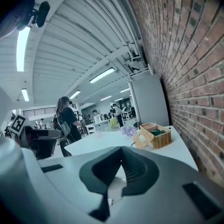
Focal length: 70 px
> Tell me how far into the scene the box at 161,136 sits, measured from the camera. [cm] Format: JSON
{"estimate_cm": 31.1}
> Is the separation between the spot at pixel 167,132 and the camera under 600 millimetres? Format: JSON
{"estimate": true}
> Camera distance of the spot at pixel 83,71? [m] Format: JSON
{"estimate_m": 2.411}
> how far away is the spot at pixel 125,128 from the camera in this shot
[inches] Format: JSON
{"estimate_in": 26.3}
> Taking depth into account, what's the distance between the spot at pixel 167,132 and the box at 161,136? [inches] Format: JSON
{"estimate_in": 2.0}
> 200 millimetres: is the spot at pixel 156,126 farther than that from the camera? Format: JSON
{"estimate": true}
